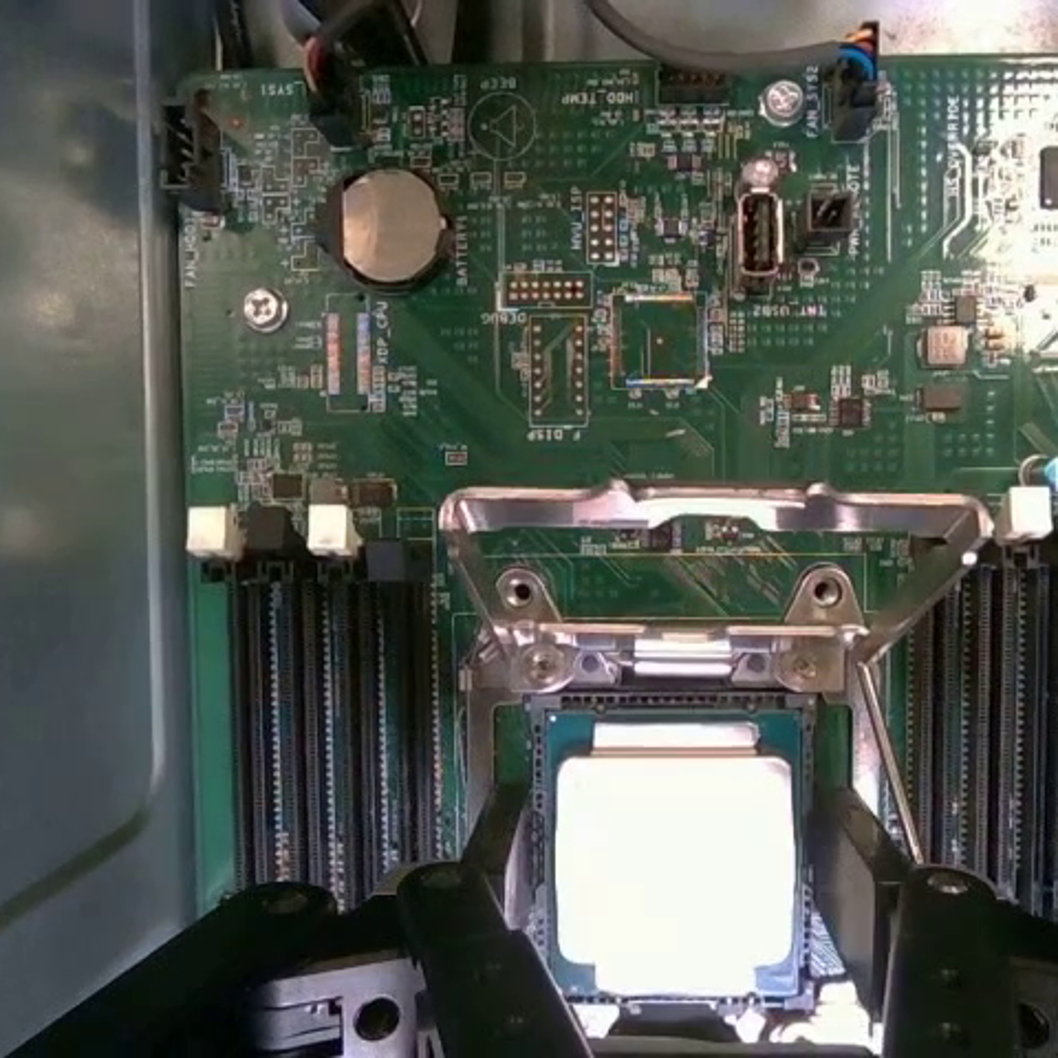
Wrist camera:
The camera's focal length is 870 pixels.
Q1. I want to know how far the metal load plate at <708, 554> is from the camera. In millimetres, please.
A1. 160 millimetres.

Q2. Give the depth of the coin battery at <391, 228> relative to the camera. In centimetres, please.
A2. 15.4 centimetres.

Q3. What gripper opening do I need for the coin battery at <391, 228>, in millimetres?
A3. 24 millimetres.

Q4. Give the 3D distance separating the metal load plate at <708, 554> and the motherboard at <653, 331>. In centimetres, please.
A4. 4.2 centimetres.

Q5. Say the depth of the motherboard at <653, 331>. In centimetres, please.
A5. 15.8 centimetres.

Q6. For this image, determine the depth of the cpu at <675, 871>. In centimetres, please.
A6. 15.5 centimetres.

